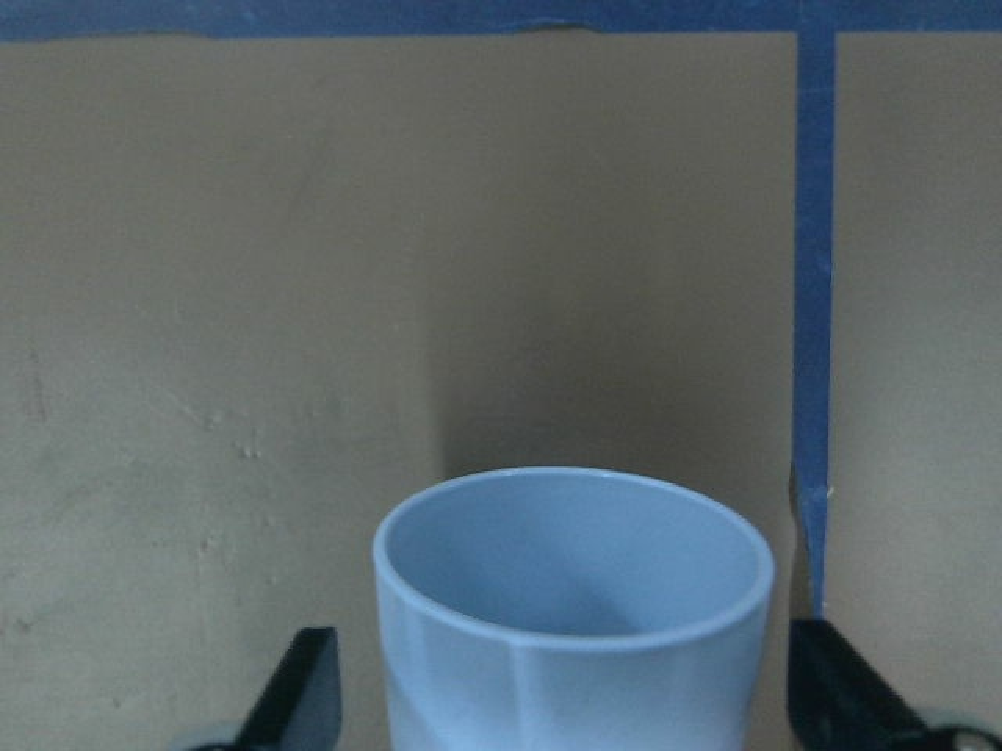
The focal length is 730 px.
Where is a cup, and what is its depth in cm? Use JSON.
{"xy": [569, 609], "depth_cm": 18.1}
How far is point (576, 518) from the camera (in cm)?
17.9
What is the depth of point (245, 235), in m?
0.173
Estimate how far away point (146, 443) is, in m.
0.177
